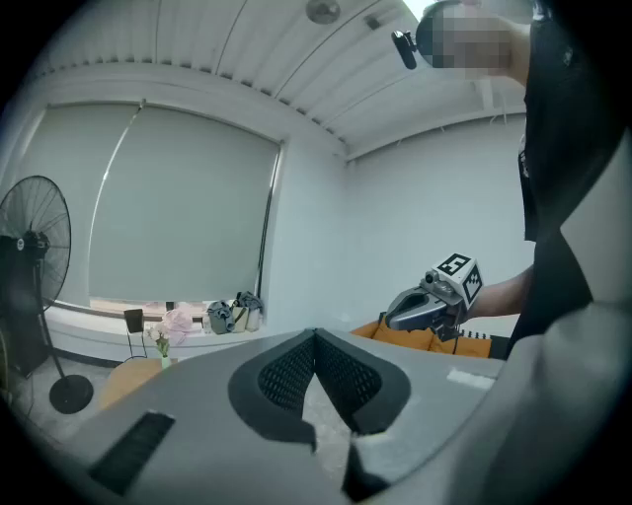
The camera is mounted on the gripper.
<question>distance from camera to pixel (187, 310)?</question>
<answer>52.2 in</answer>
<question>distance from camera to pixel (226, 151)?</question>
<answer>54.2 in</answer>
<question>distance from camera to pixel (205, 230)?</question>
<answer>52.6 in</answer>
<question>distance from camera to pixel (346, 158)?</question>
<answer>85.7 in</answer>
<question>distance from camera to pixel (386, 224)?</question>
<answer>69.0 in</answer>
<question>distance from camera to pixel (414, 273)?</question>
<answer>56.3 in</answer>
